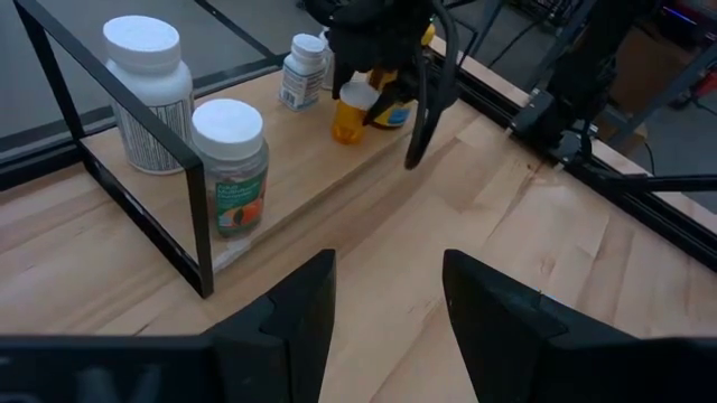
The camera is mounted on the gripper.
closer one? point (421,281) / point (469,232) point (421,281)
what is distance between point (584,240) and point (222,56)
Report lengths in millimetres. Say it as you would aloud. one thousand nine hundred eighty-two millimetres
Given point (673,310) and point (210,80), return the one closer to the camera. point (673,310)
